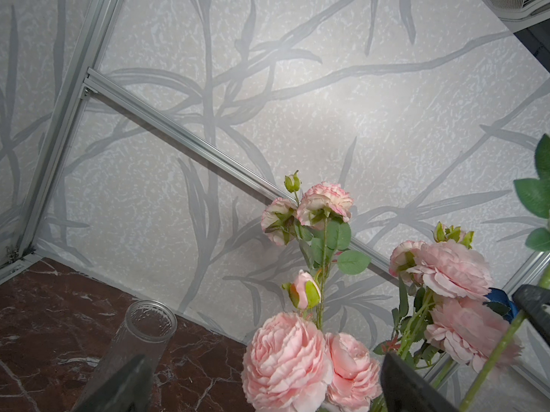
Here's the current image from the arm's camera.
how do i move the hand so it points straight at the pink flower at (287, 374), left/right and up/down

17 mm right, then 80 mm down

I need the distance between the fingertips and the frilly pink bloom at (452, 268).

247 mm

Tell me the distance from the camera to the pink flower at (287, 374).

178 mm

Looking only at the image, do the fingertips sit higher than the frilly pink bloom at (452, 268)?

no

